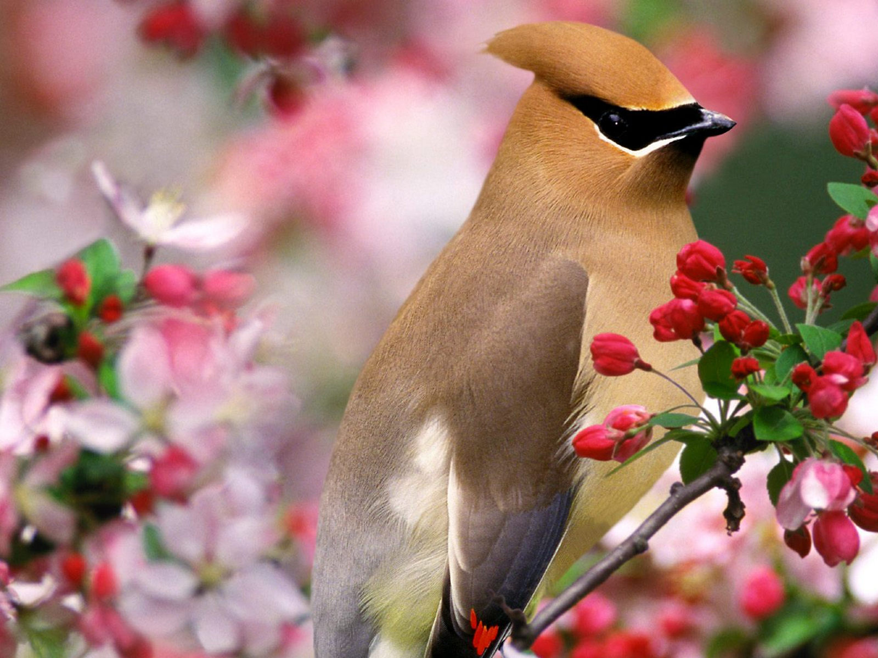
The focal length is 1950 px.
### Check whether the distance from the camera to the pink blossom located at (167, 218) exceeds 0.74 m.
Nope.

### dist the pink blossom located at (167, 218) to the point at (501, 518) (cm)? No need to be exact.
Roughly 9 cm.

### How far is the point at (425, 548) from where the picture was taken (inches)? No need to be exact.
Roughly 15 in.

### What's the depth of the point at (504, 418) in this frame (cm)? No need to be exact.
Roughly 37 cm.

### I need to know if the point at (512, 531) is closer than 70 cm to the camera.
Yep.

